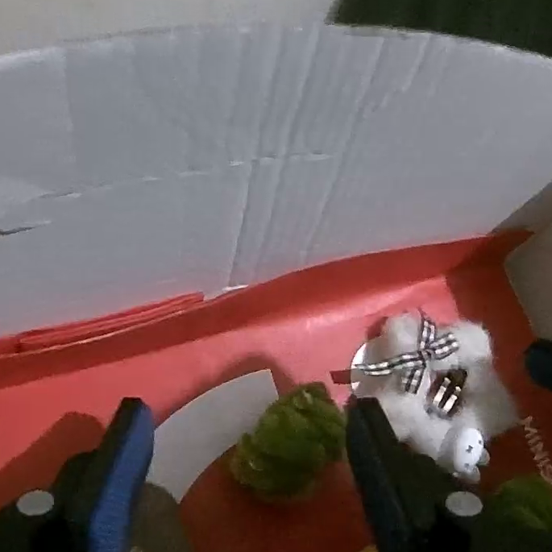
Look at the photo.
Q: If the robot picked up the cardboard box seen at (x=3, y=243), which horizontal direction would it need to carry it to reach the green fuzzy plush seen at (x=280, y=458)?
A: Right
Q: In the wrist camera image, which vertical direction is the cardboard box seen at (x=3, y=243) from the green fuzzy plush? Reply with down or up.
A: Up
